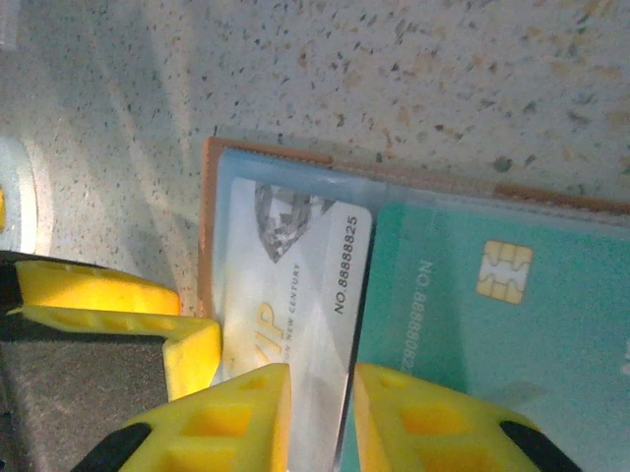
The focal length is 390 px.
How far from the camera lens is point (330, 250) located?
0.332 ft

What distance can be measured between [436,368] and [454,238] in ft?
0.096

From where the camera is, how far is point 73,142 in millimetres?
240

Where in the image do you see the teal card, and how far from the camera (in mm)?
[472,325], 80 mm

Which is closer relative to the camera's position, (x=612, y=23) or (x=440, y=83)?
(x=612, y=23)

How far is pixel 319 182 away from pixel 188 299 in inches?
3.63

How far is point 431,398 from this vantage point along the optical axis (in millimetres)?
71

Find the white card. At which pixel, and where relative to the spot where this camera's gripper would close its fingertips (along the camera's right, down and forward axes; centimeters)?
(296, 285), offset (-0.7, -2.2, 1.7)

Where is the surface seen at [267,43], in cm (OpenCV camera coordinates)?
(-1.6, -6.5, 12.7)

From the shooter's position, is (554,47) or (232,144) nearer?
(554,47)

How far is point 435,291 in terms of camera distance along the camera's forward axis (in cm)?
8.4

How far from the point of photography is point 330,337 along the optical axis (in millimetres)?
104

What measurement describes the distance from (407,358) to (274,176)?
6.2 centimetres

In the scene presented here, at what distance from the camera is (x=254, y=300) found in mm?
123

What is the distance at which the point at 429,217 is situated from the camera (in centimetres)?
8.5

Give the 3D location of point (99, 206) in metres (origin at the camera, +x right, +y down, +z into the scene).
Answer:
(-0.124, -0.019, 0.219)

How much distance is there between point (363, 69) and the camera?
0.341 feet

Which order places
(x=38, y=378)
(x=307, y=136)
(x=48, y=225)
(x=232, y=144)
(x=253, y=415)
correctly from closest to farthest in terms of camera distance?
(x=253, y=415) < (x=38, y=378) < (x=307, y=136) < (x=232, y=144) < (x=48, y=225)

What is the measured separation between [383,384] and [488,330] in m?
0.024
